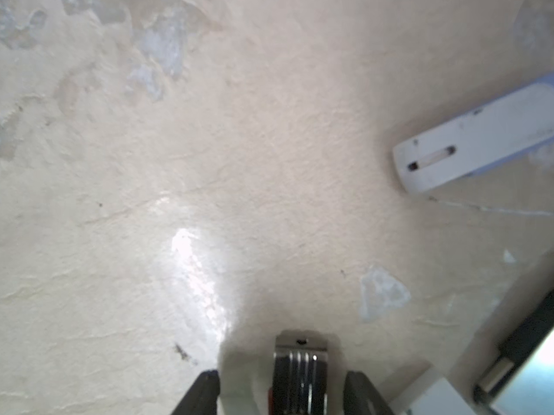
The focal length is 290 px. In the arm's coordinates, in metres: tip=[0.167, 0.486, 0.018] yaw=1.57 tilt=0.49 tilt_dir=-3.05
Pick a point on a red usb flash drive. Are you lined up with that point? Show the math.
Red usb flash drive: at (301, 412)
Spot straight below the gripper: (283, 391)
Error right in the picture ~ 0.006 m
Error up in the picture ~ -0.003 m
Picture right, in the arm's axes = (cos(yaw), sin(yaw)) = (cos(1.57), sin(1.57)) = (0.001, 1.000)
Picture up, in the arm's axes = (-sin(yaw), cos(yaw)) = (-1.000, 0.001)
Move = error right * picture right + error up * picture up = 0.006 * (0.001, 1.000) + (-0.003) * (-1.000, 0.001) = (0.003, 0.006) m
Target = tip + move = (0.167, 0.486) + (0.003, 0.006) = (0.170, 0.492) m
Length of the move = sqrt(0.003**2 + 0.006**2) = 0.007 m
Lined up (within 0.02 m)? 0.007 < 0.02, so yes
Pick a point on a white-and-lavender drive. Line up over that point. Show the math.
White-and-lavender drive: at (501, 129)
Spot straight below the gripper: (283, 391)
Error right in the picture ~ 0.065 m
Error up in the picture ~ 0.078 m
Picture right, in the arm's axes = (cos(yaw), sin(yaw)) = (cos(1.57), sin(1.57)) = (0.001, 1.000)
Picture up, in the arm's axes = (-sin(yaw), cos(yaw)) = (-1.000, 0.001)
Move = error right * picture right + error up * picture up = 0.065 * (0.001, 1.000) + 0.078 * (-1.000, 0.001) = (-0.078, 0.065) m
Target = tip + move = (0.167, 0.486) + (-0.078, 0.065) = (0.089, 0.551) m
Length of the move = sqrt((-0.078)**2 + 0.065**2) = 0.102 m
Lined up before moving (within 0.02 m)? 0.102 >= 0.02, so no
